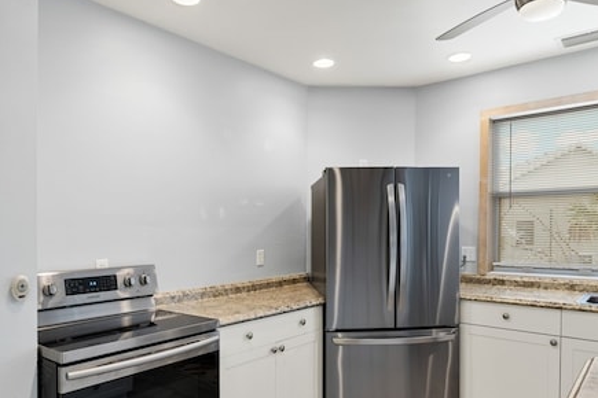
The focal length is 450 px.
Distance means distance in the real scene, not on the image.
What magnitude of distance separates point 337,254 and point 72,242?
1550 mm

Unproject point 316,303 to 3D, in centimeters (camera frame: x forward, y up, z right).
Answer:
(285, -68, 11)

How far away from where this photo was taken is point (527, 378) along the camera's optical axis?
2.70 metres

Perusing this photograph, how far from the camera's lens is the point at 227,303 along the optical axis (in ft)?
8.88

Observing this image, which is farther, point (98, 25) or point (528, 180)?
point (528, 180)

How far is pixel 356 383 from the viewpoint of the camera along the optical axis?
2.86 m

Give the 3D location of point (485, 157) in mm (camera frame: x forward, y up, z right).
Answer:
(3558, 321, 1460)

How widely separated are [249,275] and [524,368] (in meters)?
1.90

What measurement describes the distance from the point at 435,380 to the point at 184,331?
70.3 inches

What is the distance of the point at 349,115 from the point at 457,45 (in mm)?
1086

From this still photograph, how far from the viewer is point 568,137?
10.9ft

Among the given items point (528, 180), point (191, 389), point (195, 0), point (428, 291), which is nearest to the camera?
point (191, 389)

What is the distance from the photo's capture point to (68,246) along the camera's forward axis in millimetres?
2254

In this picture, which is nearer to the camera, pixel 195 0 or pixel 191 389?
pixel 191 389

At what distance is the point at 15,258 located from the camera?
1.65 meters

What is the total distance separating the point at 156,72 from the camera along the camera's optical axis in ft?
9.03

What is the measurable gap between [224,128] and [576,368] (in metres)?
2.65

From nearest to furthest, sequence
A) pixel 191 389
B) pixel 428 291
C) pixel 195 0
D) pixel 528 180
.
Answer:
pixel 191 389, pixel 195 0, pixel 428 291, pixel 528 180

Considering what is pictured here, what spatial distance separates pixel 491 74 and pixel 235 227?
2.31 meters

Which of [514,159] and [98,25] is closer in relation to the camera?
[98,25]

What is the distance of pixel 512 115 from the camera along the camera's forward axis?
3.48 metres

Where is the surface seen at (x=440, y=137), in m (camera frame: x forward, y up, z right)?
(3.83, 0.51, 1.19)

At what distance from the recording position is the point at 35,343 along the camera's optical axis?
5.49 ft
